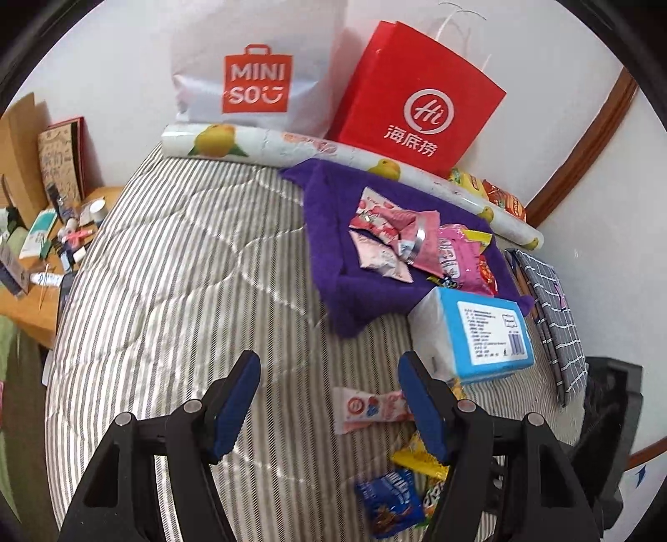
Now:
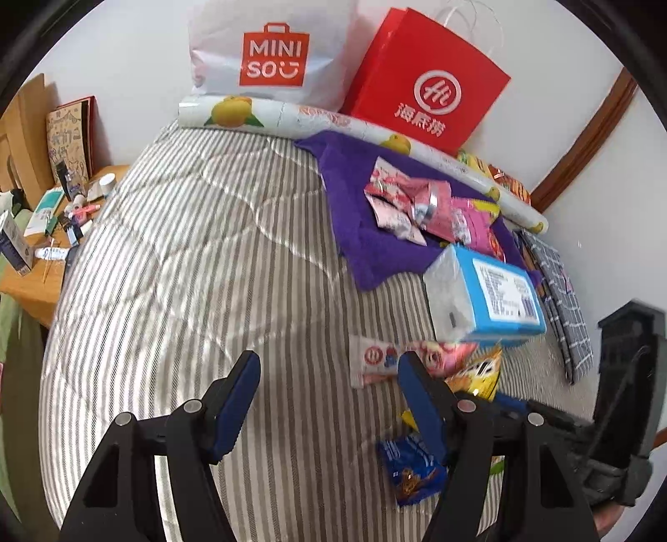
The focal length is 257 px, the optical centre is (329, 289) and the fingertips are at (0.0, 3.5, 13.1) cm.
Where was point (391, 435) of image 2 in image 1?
[369, 476]
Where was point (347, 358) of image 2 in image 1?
[329, 407]
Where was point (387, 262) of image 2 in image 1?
[371, 305]
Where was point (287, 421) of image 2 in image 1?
[269, 461]
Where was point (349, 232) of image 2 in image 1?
[330, 276]
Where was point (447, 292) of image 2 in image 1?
[431, 334]
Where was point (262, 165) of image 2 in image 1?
[245, 200]
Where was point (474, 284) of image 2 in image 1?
[457, 328]
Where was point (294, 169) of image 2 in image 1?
[278, 202]
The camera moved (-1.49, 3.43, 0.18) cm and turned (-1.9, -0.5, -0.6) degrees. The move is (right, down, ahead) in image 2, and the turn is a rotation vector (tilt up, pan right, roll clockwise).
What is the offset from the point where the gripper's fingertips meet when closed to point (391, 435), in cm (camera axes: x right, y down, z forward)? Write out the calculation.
In image 1: (369, 476)
Lens distortion: too large to triangulate
Depth by eye: about 17.1 cm
Right of the camera: about 4.8 cm
Down from the camera: about 11.3 cm
Offset = (right, down, depth) - fingertips = (4.8, 11.3, 17.1) - (0.0, 3.5, 13.1) = (4.8, 7.8, 4.0) cm
If I closed now, would that point be between the fingertips? no
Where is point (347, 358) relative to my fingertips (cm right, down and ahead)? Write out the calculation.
In image 1: (329, 407)
Lens distortion: too large to triangulate
Depth by eye: about 19.4 cm
Right of the camera = (x - centre x) * depth / focal length = (347 - 329) * 19.4 / 257 = 1.4 cm
Down from the camera = (y - centre y) * depth / focal length = (358 - 289) * 19.4 / 257 = 5.2 cm
Offset = (right, down, depth) - fingertips = (1.4, 5.2, 19.4) - (0.0, 3.5, 13.1) = (1.4, 1.7, 6.3) cm
If I closed now, would that point be between the fingertips? no
